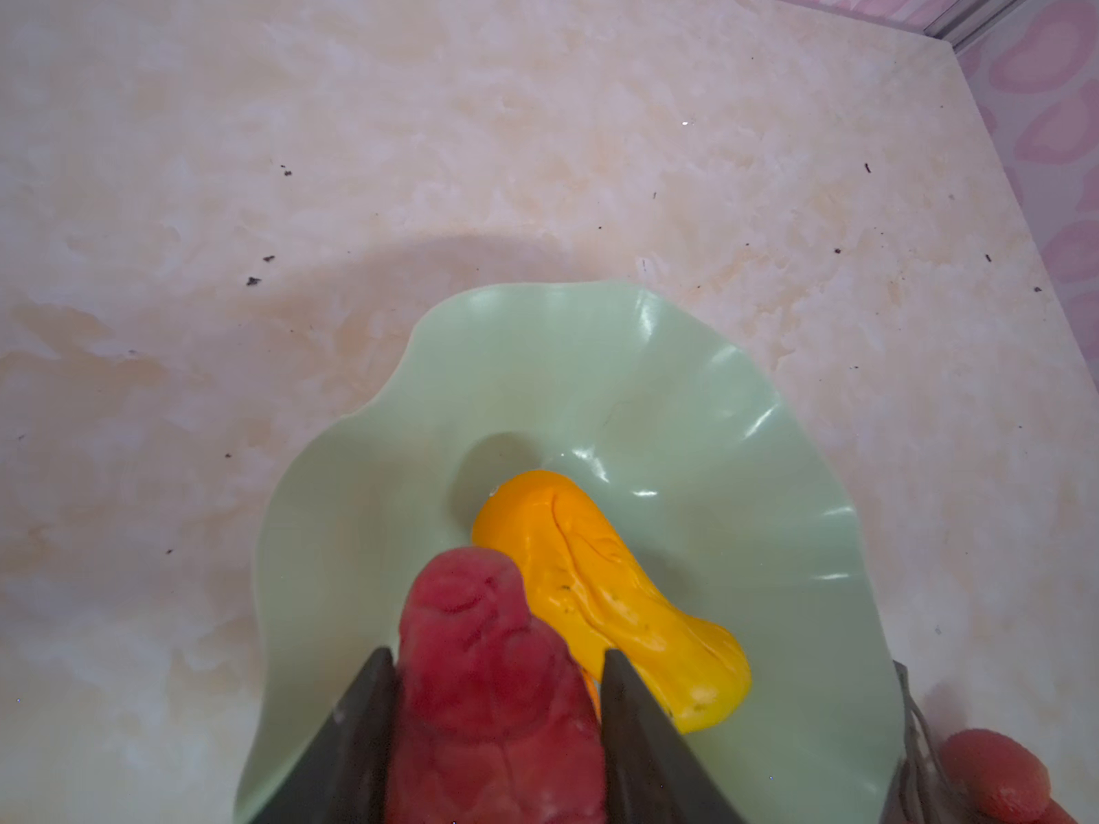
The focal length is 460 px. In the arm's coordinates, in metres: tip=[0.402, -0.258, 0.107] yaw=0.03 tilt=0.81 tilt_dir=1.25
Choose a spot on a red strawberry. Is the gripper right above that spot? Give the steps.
Red strawberry: pixel (480, 678)
Where the gripper would land: (492, 678)
Gap right in the picture ≈ -0.008 m
Gap up in the picture ≈ 0.004 m
Picture right, in the arm's axes = (cos(yaw), sin(yaw)) = (cos(0.03), sin(0.03)) = (1.000, 0.030)
Picture up, in the arm's axes = (-sin(yaw), cos(yaw)) = (-0.030, 1.000)
Move = gap right × picture right + gap up × picture up = -0.008 × (1.000, 0.030) + 0.004 × (-0.030, 1.000) = (-0.008, 0.004) m
Goal = tip + move = (0.402, -0.258) + (-0.008, 0.004) = (0.394, -0.254) m
Distance to move = √((-0.008)² + 0.004²) = 0.009 m
Lined up (within 0.02 m)? 0.009 < 0.02, so yes
